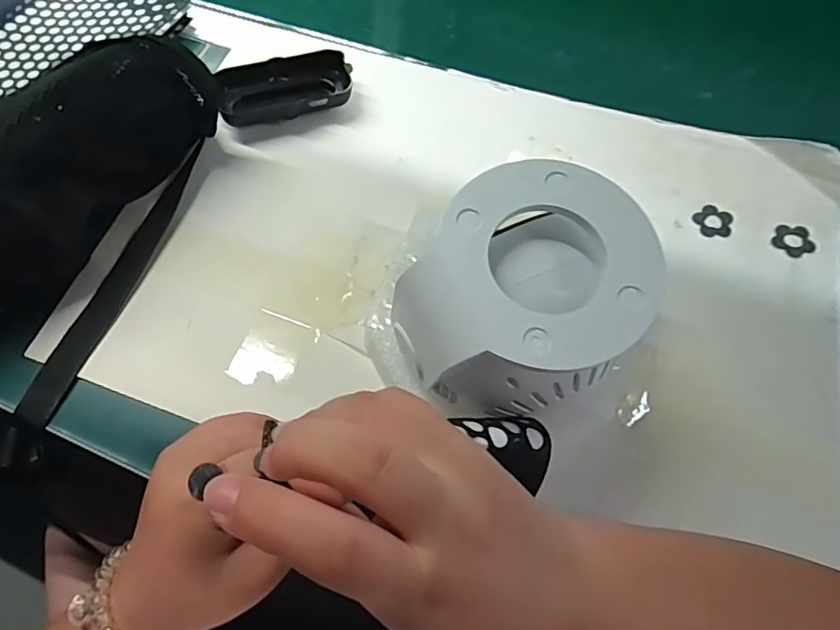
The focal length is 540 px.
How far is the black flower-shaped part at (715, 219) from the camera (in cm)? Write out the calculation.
Endpoints: (691, 219), (734, 219)
True size ≈ 3.1 cm
Apparent size = 734 - 691 = 43 px
Depth = focal length * true size / apparent size = 540 * 3.1 / 43 = 38.9 cm
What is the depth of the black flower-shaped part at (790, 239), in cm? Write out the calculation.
Endpoints: (770, 241), (814, 241)
True size ≈ 3.1 cm
Apparent size = 814 - 770 = 44 px
Depth = focal length * true size / apparent size = 540 * 3.1 / 44 = 38.0 cm
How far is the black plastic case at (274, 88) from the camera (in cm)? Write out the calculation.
Endpoints: (220, 101), (350, 75)
True size ≈ 11.0 cm
Apparent size = sqrt((350 - 220)^2 + (101 - 75)^2) = 133 px
Depth = focal length * true size / apparent size = 540 * 11.0 / 133 = 44.7 cm
